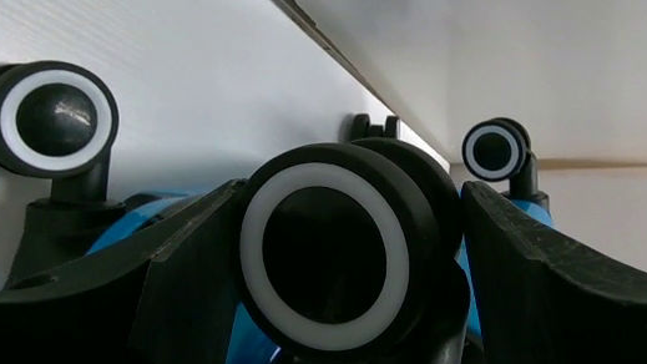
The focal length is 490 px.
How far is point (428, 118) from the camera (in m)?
0.733
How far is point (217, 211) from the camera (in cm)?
11.5
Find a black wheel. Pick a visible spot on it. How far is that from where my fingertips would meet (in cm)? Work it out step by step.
Where the fingertips would meet: pixel (357, 185), depth ~ 14.9 cm
Black wheel: pixel (328, 260), depth ~ 11.9 cm
Forward = object depth - fingertip depth = 11.9 - 14.9 = -3.0 cm
Right of the fingertips ~ -0.6 cm
Down from the fingertips ~ 1.5 cm
Straight-line distance = sqrt(forward**2 + right**2 + down**2) = sqrt((-3.0)**2 + (-0.6)**2 + 1.5**2) = 3.4 cm
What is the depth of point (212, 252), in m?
0.109
